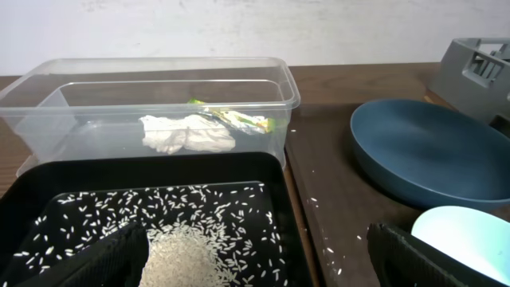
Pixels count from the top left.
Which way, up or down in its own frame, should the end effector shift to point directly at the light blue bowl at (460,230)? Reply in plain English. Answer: For pointing at the light blue bowl at (460,230), the required vertical shift in gripper coordinates is down.
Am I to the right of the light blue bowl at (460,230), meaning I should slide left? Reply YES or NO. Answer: NO
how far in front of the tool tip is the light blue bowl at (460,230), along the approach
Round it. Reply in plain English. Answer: In the pointing direction, the distance still to close between the jaws and the light blue bowl at (460,230) is 11 centimetres.
